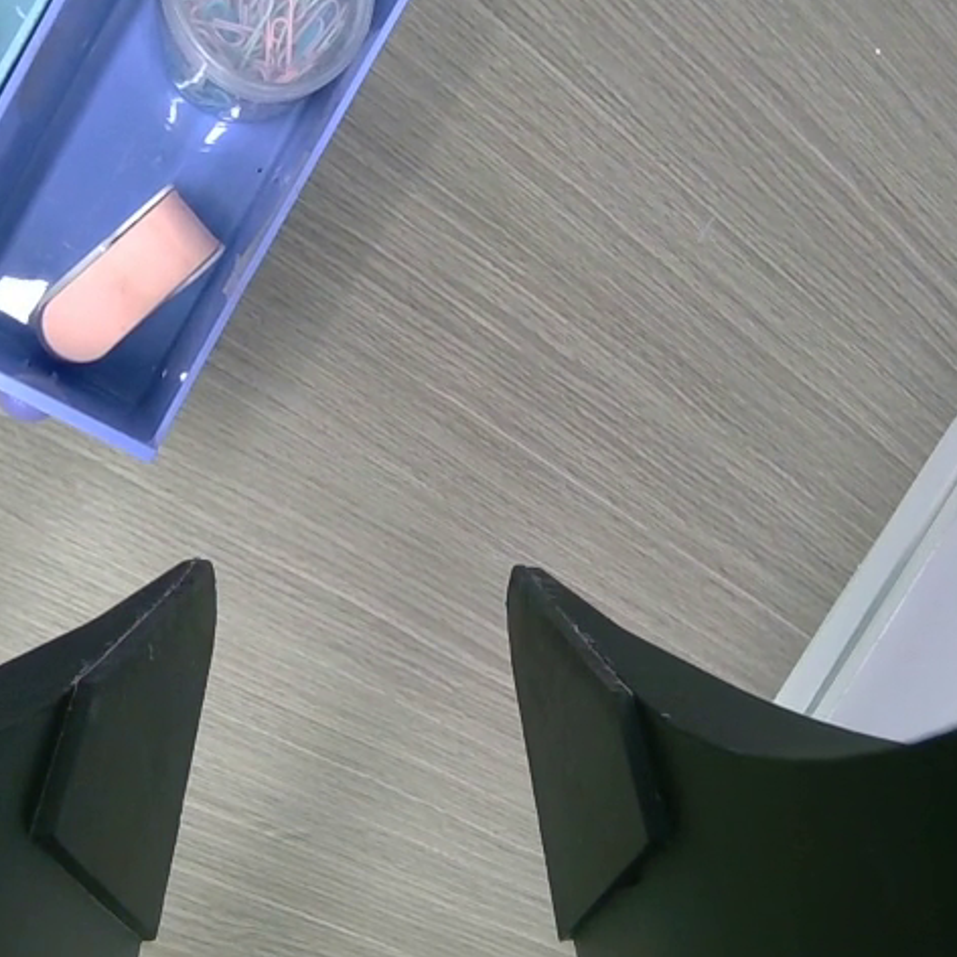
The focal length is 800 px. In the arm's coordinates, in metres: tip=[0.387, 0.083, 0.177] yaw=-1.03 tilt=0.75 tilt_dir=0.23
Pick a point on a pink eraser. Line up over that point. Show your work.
Pink eraser: at (128, 278)
Spot straight below the gripper: (247, 459)
Offset right in the picture ≈ -0.040 m
Offset up in the picture ≈ 0.061 m
Picture right, in the arm's axes = (cos(yaw), sin(yaw)) = (cos(-1.03), sin(-1.03)) = (0.515, -0.857)
Picture up, in the arm's axes = (-sin(yaw), cos(yaw)) = (0.857, 0.515)
Move = offset right × picture right + offset up × picture up = -0.040 × (0.515, -0.857) + 0.061 × (0.857, 0.515) = (0.032, 0.066) m
New position = tip + move = (0.387, 0.083) + (0.032, 0.066) = (0.419, 0.149) m
Length of the move = √(0.032² + 0.066²) = 0.073 m
Lined up before moving (within 0.02 m)? 0.073 ≥ 0.02, so no
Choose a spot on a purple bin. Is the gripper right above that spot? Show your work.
Purple bin: at (27, 386)
Spot straight below the gripper: (247, 459)
Offset right in the picture ≈ -0.066 m
Offset up in the picture ≈ 0.032 m
Picture right, in the arm's axes = (cos(yaw), sin(yaw)) = (cos(-1.03), sin(-1.03)) = (0.515, -0.857)
Picture up, in the arm's axes = (-sin(yaw), cos(yaw)) = (0.857, 0.515)
Move = offset right × picture right + offset up × picture up = -0.066 × (0.515, -0.857) + 0.032 × (0.857, 0.515) = (-0.007, 0.073) m
New position = tip + move = (0.387, 0.083) + (-0.007, 0.073) = (0.380, 0.156) m
Length of the move = √((-0.007)² + 0.073²) = 0.073 m
Lined up (within 0.02 m)? 0.073 ≥ 0.02, so no
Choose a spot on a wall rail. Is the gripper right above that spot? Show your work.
Wall rail: at (917, 582)
Spot straight below the gripper: (247, 459)
Offset right in the picture ≈ 0.353 m
Offset up in the picture ≈ -0.077 m
Picture right, in the arm's axes = (cos(yaw), sin(yaw)) = (cos(-1.03), sin(-1.03)) = (0.515, -0.857)
Picture up, in the arm's axes = (-sin(yaw), cos(yaw)) = (0.857, 0.515)
Move = offset right × picture right + offset up × picture up = 0.353 × (0.515, -0.857) + (-0.077) × (0.857, 0.515) = (0.116, -0.342) m
New position = tip + move = (0.387, 0.083) + (0.116, -0.342) = (0.503, -0.259) m
Length of the move = √(0.116² + (-0.342)²) = 0.361 m
Lined up (within 0.02 m)? 0.361 ≥ 0.02, so no
